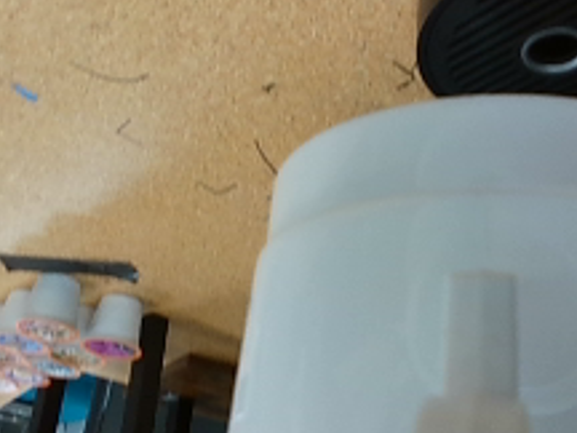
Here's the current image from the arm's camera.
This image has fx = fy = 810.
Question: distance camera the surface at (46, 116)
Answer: 487 millimetres.

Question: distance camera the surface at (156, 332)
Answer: 745 millimetres.

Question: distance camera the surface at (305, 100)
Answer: 442 millimetres.

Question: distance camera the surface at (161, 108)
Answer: 466 millimetres.

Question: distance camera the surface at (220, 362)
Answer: 859 millimetres.

